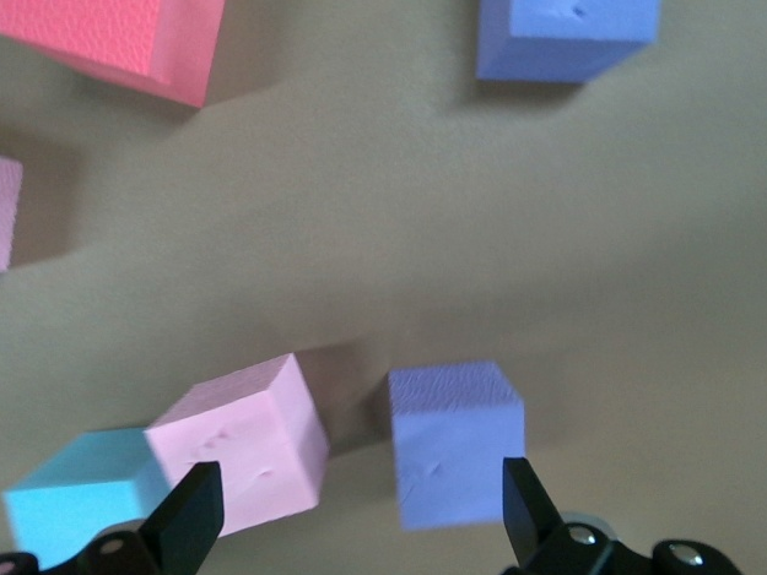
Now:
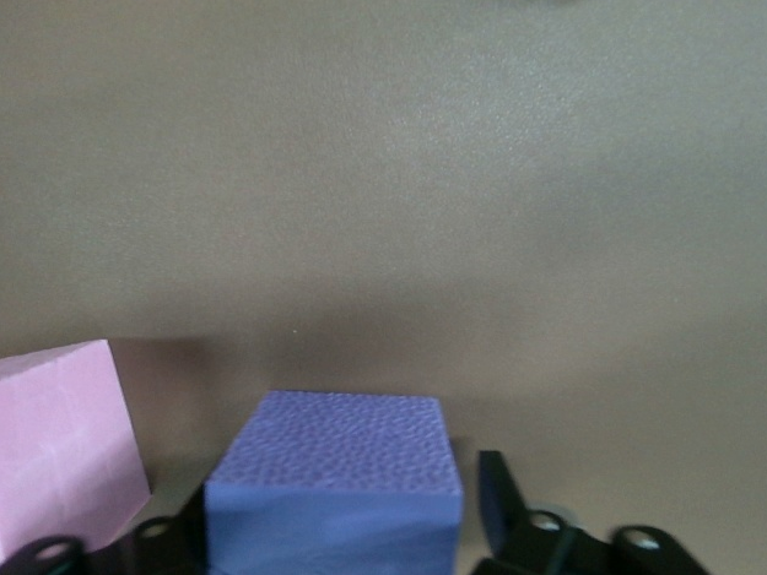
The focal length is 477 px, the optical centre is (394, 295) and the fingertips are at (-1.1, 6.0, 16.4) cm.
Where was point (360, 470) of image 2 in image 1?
[466, 401]
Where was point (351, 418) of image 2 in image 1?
[448, 378]
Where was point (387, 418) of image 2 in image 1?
[468, 375]
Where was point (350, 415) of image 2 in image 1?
[446, 376]
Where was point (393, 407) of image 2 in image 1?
[469, 369]
